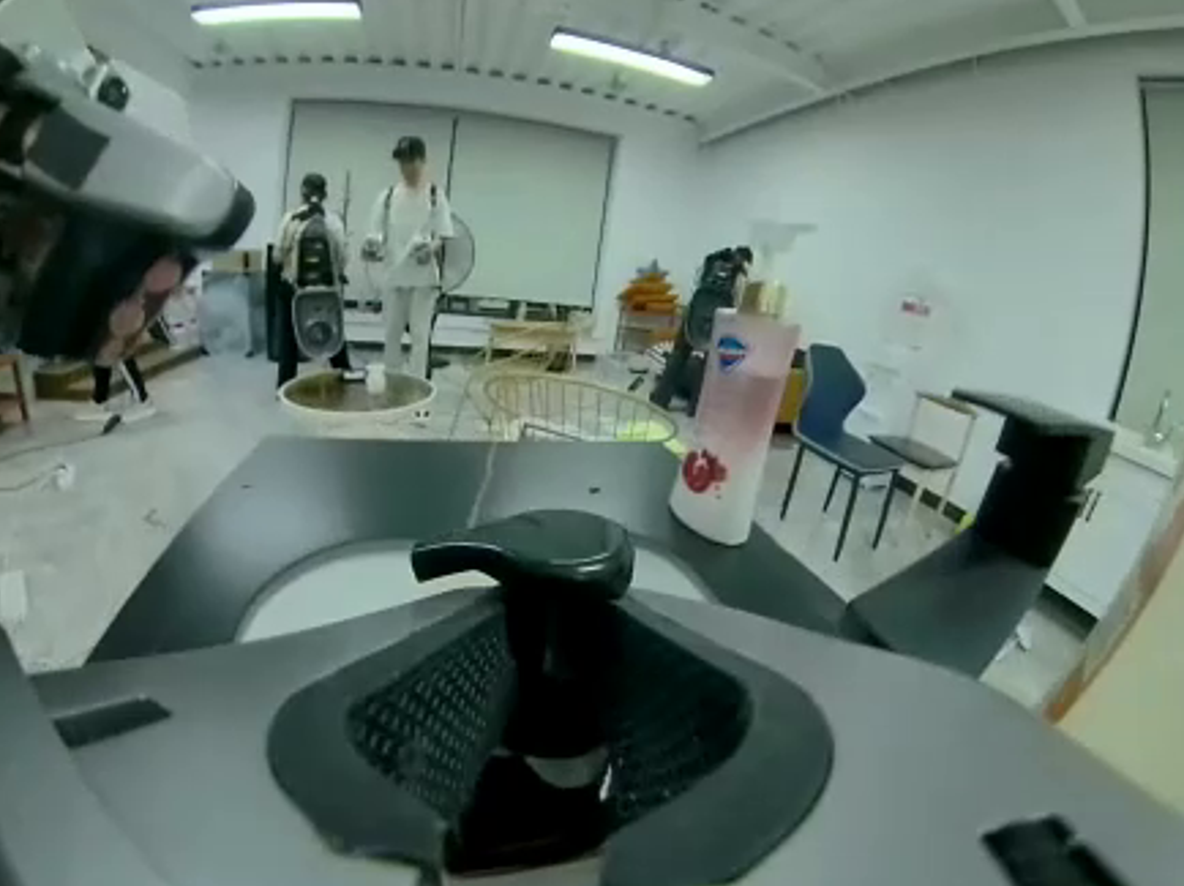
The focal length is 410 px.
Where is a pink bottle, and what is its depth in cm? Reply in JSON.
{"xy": [740, 418], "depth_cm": 30.5}
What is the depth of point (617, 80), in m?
3.517
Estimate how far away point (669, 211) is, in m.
4.545
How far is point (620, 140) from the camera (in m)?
4.183
